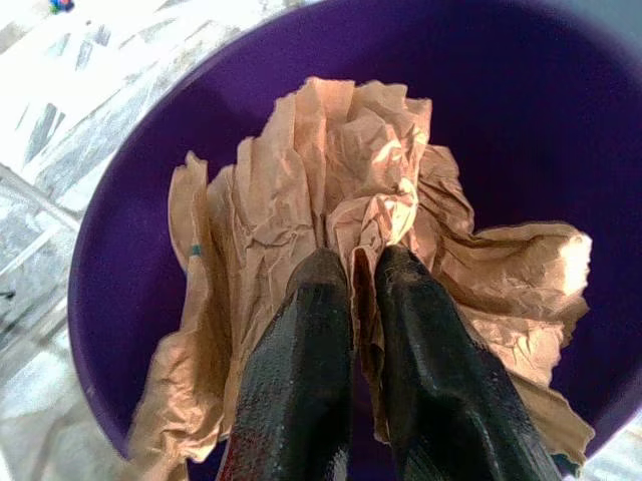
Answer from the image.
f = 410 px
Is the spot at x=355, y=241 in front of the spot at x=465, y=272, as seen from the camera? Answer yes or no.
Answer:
yes
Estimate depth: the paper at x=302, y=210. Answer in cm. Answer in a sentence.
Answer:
The camera sees the paper at x=302, y=210 at a depth of 12.0 centimetres.
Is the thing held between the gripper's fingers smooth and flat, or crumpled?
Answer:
It is crumpled.
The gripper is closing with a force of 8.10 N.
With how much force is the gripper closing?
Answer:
The gripper is closing with a force of 8.10 N.
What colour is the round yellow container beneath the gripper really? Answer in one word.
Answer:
Purple
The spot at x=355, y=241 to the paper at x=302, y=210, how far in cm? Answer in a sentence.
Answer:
The real-world distance between the spot at x=355, y=241 and the paper at x=302, y=210 is approximately 2.5 centimetres.
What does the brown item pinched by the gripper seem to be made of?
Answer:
Brown paper
